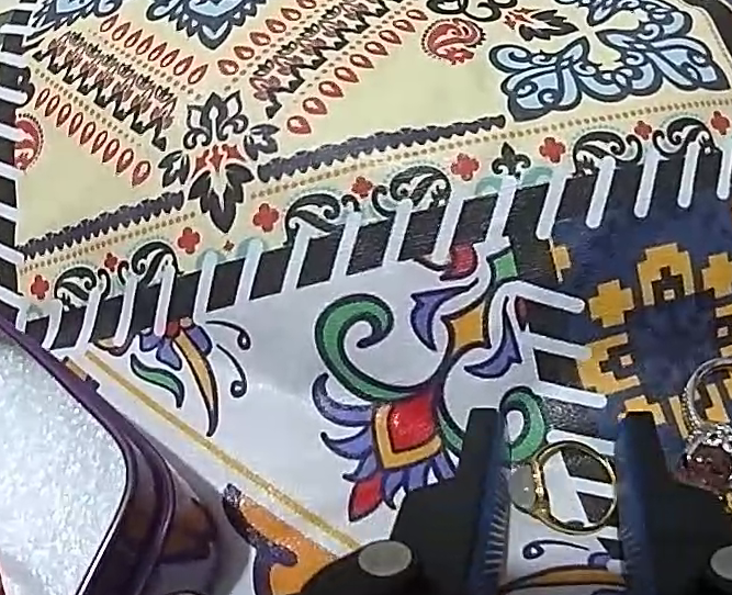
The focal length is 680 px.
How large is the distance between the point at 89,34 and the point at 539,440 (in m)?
0.14

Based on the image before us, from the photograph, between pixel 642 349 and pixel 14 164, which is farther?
pixel 14 164

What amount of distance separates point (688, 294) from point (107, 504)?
4.40 inches

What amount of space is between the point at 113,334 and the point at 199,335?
0.02 metres

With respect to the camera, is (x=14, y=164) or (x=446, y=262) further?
(x=14, y=164)

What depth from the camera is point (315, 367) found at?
12.8 centimetres

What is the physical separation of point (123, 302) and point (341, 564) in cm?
7.9

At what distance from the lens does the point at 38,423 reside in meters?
0.10

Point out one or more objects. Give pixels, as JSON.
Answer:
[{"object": "gold ring", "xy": [573, 489]}]

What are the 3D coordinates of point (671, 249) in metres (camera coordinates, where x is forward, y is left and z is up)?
(0.124, -0.060, 0.009)

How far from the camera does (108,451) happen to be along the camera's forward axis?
91mm

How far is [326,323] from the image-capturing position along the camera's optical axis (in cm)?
12.9

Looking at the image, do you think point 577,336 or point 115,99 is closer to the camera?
point 577,336

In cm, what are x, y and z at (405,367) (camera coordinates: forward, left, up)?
(12.6, -0.7, -1.3)

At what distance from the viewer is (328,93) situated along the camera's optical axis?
0.14 meters

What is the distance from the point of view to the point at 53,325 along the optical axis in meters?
0.14

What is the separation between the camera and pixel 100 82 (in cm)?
14.8

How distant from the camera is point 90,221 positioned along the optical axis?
140mm
